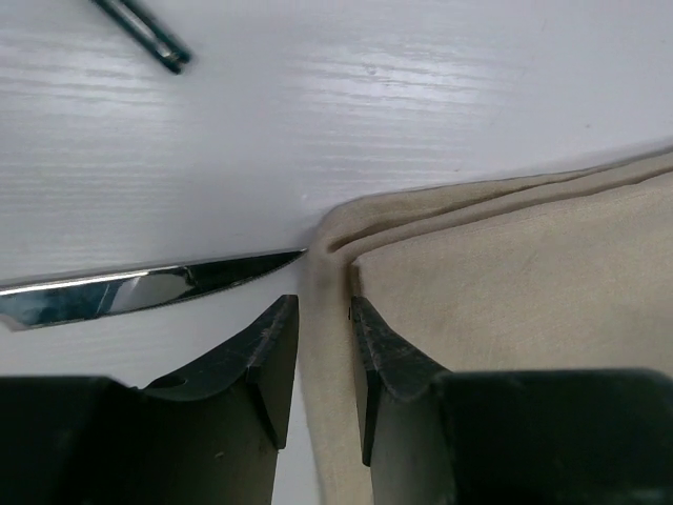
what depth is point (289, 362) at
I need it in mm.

141 mm

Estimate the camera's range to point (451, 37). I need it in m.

0.157 m

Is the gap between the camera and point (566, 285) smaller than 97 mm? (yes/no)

No

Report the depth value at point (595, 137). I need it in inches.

7.5 in

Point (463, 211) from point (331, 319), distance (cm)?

7.5 cm

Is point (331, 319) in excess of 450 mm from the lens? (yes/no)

No

